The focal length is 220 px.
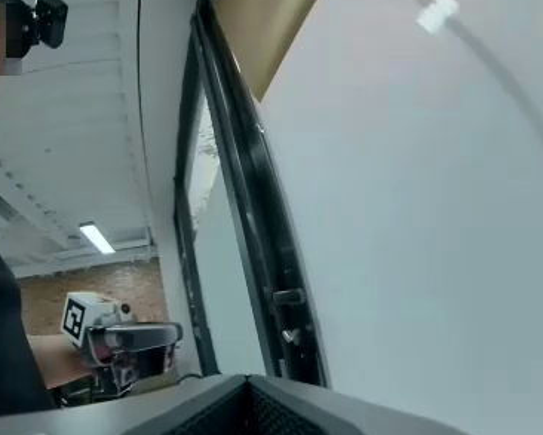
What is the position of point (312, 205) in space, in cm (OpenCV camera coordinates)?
(7.6, -2.3, 42.7)

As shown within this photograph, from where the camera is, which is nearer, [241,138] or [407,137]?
[407,137]

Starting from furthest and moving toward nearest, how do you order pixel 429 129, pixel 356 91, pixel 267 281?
pixel 267 281 → pixel 356 91 → pixel 429 129

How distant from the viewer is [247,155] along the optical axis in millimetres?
614

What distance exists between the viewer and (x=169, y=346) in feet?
0.86

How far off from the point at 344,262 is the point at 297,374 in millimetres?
281

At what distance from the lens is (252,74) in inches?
22.32

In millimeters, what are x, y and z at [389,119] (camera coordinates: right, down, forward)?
(149, -129, 274)

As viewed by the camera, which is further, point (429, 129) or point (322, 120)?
point (322, 120)

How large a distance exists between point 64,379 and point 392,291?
524 millimetres

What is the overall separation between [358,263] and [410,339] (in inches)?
5.17

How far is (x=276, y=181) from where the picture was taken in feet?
1.72

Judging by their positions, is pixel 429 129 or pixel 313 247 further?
pixel 313 247

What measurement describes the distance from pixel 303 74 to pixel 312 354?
0.55 meters

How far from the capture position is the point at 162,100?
151.8cm

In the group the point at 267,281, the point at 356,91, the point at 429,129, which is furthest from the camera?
the point at 267,281

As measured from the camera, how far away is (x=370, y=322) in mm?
303

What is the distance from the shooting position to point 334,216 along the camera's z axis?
376 mm

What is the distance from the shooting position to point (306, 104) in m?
0.42

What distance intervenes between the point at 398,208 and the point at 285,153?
0.29 meters

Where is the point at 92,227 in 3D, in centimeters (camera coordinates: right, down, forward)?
(-230.5, 2.9, 242.2)

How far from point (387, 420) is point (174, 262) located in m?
3.23

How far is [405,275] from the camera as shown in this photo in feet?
0.85
